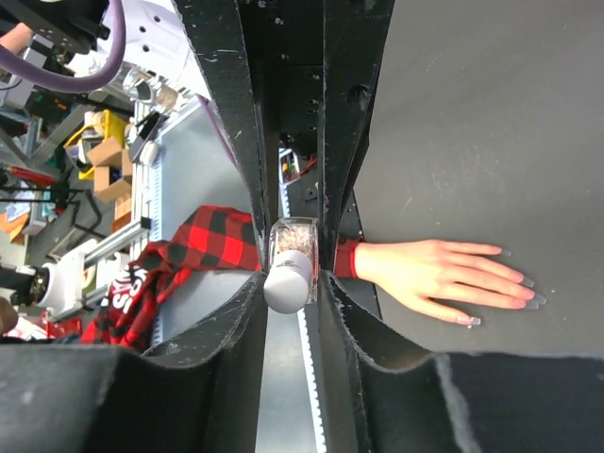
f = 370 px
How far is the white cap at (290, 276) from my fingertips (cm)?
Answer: 2.5 cm
